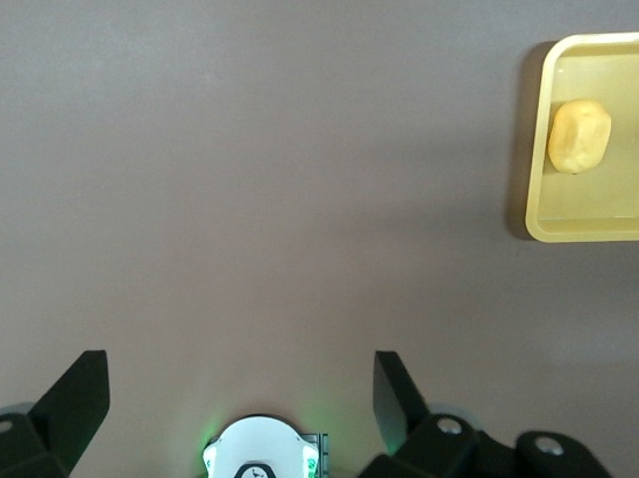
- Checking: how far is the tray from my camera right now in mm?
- 599 mm.
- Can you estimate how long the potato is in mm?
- Around 92 mm long.
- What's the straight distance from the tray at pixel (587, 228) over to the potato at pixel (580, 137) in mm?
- They're about 134 mm apart.
